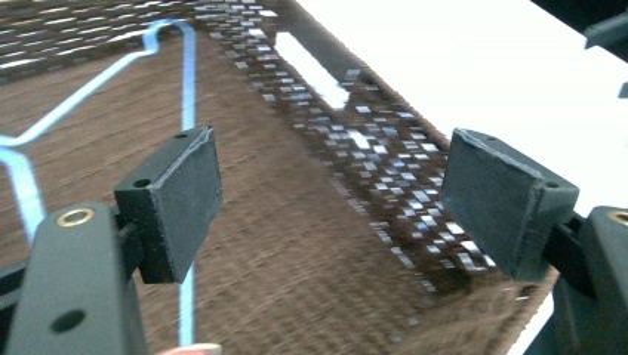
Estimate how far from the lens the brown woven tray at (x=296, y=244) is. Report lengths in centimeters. 24.2 centimeters
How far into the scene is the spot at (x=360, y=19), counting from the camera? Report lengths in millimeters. 425 millimeters
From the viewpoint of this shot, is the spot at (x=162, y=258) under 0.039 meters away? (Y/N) N
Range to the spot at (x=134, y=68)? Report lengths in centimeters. 30.2 centimeters
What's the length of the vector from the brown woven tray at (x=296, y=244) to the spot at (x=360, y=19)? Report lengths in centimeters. 32.8 centimeters
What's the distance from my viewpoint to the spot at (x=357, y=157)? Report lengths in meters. 0.238 meters
